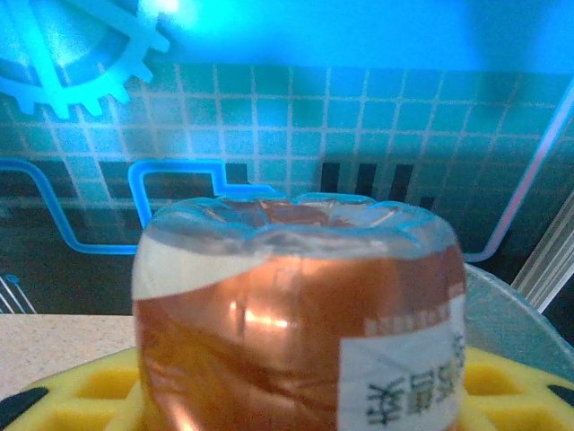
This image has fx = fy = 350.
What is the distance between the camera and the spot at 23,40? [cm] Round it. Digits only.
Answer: 33
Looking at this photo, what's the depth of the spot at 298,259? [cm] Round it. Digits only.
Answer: 5
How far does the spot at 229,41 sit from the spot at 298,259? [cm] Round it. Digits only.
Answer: 33
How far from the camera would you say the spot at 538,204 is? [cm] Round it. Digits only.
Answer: 43
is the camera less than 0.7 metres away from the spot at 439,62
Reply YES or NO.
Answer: YES
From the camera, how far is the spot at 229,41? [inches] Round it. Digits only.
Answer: 13
